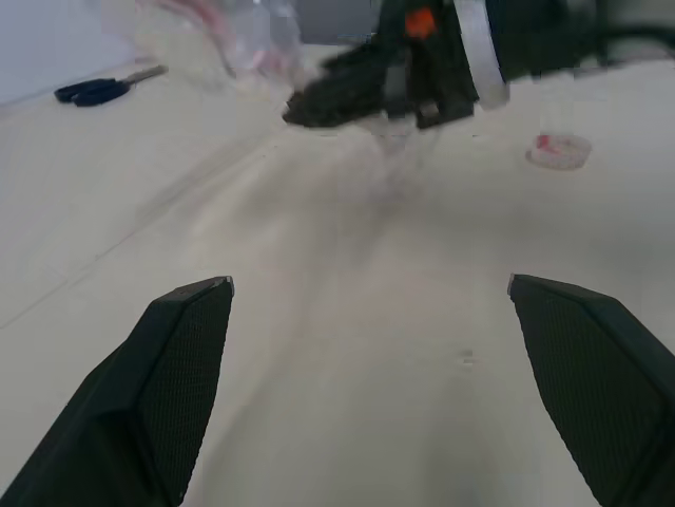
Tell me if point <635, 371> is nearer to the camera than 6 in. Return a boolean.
true
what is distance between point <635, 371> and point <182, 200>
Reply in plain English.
The actual distance between point <635, 371> and point <182, 200> is close to 11.7 in.
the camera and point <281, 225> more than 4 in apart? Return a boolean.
true
